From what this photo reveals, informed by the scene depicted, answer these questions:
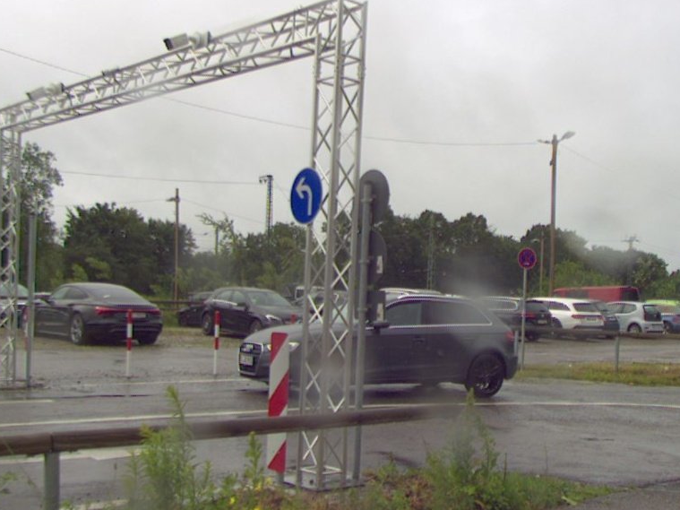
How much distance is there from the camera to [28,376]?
12524 mm

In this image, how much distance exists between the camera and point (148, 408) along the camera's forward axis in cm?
1008

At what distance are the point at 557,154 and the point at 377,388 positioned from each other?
28.2 m

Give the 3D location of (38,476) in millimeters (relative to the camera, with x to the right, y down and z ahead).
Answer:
(-2220, 1568, 6469)

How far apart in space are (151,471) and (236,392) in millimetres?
5263

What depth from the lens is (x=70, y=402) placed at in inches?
407

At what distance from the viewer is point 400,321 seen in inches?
512

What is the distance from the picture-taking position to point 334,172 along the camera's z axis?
6.59 m

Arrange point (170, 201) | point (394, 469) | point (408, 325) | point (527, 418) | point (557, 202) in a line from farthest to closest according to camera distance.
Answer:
point (170, 201) → point (557, 202) → point (408, 325) → point (527, 418) → point (394, 469)

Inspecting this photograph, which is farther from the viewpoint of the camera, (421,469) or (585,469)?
(585,469)

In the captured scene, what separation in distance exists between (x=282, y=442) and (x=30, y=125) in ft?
21.3

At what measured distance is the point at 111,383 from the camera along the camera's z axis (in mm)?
12724

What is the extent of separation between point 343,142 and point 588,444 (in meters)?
4.49

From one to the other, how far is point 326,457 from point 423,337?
514 cm

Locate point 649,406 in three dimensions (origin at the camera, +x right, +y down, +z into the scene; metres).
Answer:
(4.55, 2.14, 12.86)

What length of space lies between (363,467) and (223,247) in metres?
21.5

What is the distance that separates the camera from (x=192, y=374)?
47.8 feet

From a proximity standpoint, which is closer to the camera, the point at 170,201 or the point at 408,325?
the point at 408,325

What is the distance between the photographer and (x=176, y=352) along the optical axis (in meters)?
19.0

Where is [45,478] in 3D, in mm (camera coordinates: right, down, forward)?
(-2179, 1589, 6485)

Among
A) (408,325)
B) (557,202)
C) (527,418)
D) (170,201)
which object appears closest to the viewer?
(527,418)

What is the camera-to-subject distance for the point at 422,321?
12767 millimetres

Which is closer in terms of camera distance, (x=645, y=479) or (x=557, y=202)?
(x=645, y=479)
